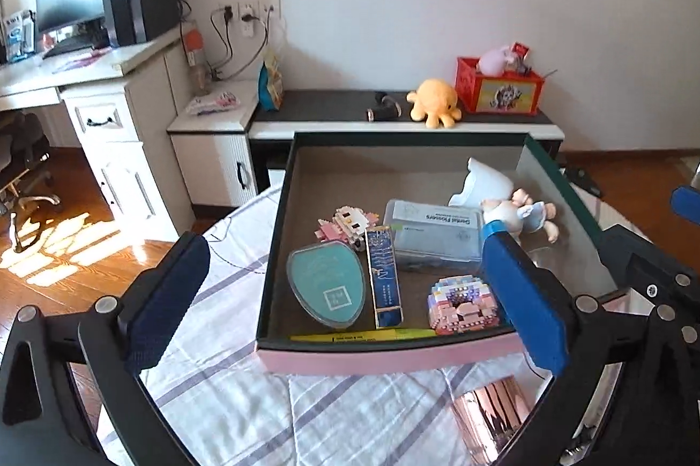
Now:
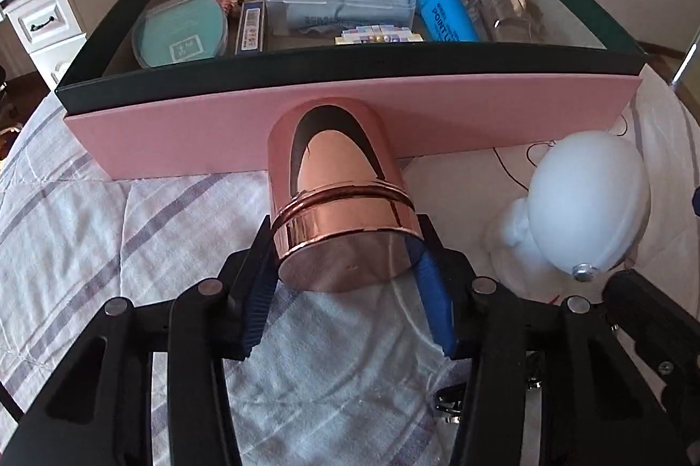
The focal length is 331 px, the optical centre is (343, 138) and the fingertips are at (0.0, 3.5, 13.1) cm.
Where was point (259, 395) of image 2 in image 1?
out of view
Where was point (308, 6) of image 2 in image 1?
[413, 257]
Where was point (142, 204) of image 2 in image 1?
[304, 394]
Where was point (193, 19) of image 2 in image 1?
[336, 268]
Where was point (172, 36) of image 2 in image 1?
[323, 283]
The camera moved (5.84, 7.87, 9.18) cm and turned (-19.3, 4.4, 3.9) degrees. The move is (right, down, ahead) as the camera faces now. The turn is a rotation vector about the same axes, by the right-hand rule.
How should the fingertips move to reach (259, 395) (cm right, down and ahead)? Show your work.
Match in image 1: out of view, so can't triangulate
Depth ~ 8.1 cm
Right of the camera ~ -2.7 cm
Down from the camera ~ 8.4 cm
Offset = (right, down, depth) - fingertips = (-2.7, 8.4, 8.1) - (0.0, 3.5, 13.1) = (-2.7, 4.9, -5.0) cm
Between the fingers? no
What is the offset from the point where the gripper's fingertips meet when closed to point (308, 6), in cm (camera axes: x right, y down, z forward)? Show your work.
Match in image 1: (413, 257)
Lens distortion: too large to triangulate
Depth ~ 18.2 cm
Right of the camera ~ -2.0 cm
Down from the camera ~ -7.8 cm
Offset = (right, down, depth) - fingertips = (-2.0, -7.8, 18.2) - (0.0, 3.5, 13.1) = (-2.0, -11.3, 5.1) cm
Between the fingers? no
